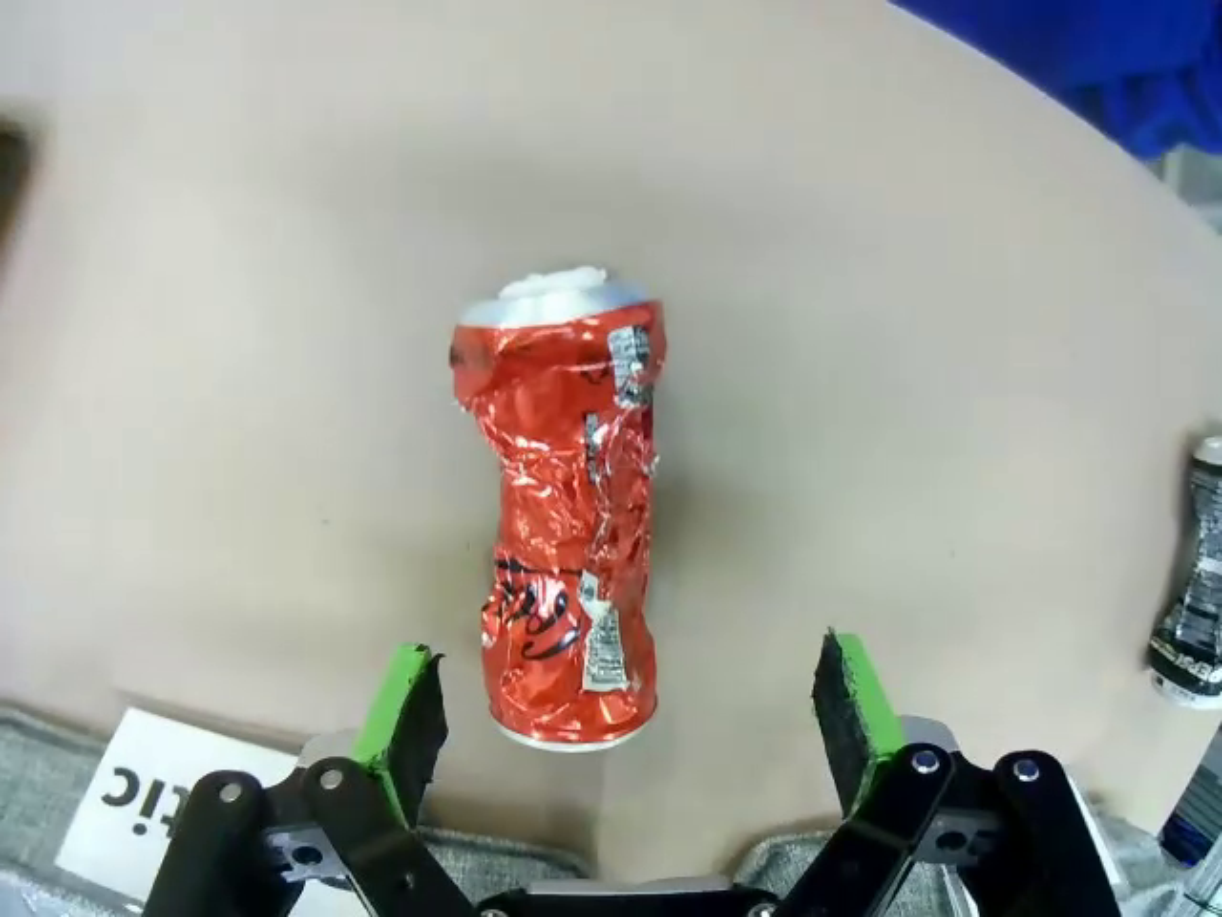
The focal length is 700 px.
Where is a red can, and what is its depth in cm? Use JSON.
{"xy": [566, 518], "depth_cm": 17.9}
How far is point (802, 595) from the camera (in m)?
0.239
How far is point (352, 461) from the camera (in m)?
0.205
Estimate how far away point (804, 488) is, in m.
0.230
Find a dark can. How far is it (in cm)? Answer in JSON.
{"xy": [1196, 604], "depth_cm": 25.1}
